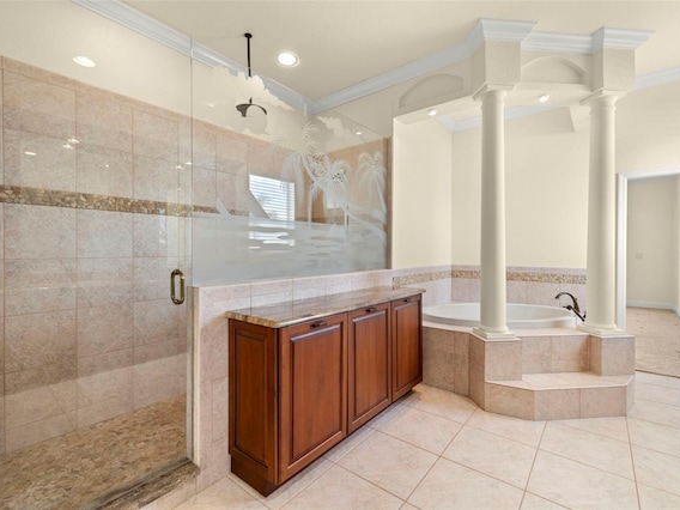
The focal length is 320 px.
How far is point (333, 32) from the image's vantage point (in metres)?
2.43

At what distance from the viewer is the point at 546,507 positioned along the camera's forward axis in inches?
60.2

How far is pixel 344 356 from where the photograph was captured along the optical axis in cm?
195

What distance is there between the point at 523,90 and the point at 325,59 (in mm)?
1668

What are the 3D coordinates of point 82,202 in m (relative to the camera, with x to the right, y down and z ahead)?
(-1.67, -0.34, 2.08)

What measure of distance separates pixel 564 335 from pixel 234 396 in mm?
2571

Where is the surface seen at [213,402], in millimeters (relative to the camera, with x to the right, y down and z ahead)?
(-688, 804, 1757)

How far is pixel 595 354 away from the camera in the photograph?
2583 mm

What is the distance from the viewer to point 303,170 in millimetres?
2379

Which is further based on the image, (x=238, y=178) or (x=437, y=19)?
(x=437, y=19)

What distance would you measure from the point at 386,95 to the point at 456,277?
2385 millimetres

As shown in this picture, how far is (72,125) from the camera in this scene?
2.03 meters

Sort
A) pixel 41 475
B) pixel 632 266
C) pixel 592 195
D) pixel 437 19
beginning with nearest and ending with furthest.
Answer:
pixel 41 475
pixel 437 19
pixel 592 195
pixel 632 266

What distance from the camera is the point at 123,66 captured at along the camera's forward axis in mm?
2191

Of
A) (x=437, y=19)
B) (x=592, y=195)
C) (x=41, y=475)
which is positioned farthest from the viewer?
(x=592, y=195)

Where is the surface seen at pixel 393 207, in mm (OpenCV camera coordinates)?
(537, -478, 3256)

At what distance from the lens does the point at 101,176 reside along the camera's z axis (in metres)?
2.16

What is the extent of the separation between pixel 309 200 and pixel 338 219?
38cm

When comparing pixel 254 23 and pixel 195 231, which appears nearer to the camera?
pixel 195 231

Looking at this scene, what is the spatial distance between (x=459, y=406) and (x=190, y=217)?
7.75ft

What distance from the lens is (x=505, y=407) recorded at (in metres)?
2.40

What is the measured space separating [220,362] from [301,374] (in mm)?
469

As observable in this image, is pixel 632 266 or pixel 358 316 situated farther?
pixel 632 266
